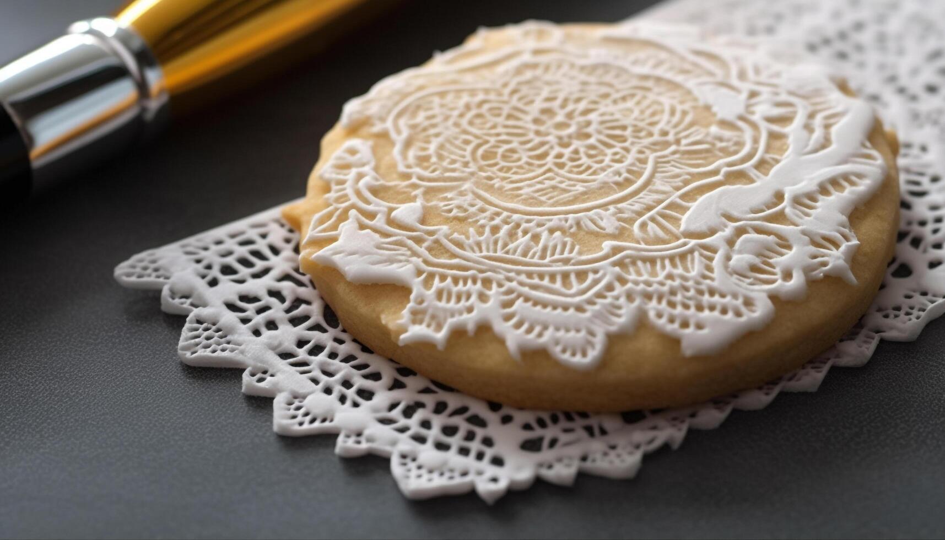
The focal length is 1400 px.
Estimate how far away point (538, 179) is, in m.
0.181
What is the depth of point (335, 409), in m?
0.162
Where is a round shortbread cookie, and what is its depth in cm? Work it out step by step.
Pixel: (601, 216)
Edges: (289, 221), (894, 207)
Size in the image = sqrt((894 - 289)^2 + (221 - 207)^2) = 605 px
True size ≈ 7.5 cm
Distance = focal length * true size / size in the image = 1400 * 7.5 / 605 = 17.4 cm
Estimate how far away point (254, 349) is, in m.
0.170
